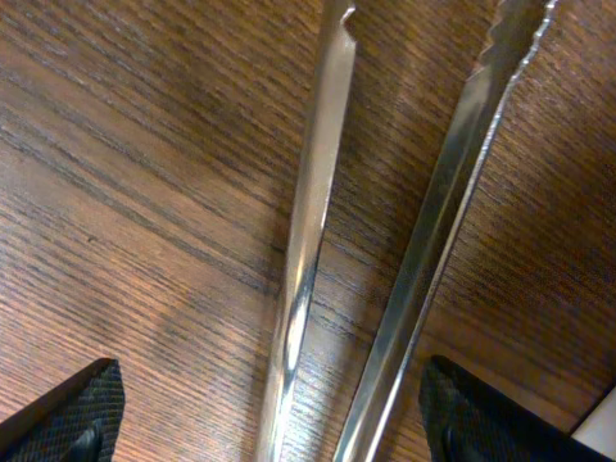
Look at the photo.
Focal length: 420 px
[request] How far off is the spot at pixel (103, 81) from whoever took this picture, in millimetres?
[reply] Roughly 86 millimetres.
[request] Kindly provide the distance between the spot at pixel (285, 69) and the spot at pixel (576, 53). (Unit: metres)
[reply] Around 0.066 metres, point to point.
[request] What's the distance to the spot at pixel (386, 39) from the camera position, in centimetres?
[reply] About 9.2 centimetres.
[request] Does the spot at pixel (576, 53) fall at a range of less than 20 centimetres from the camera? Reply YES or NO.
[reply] YES
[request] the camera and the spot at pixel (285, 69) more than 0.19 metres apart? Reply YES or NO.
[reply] NO
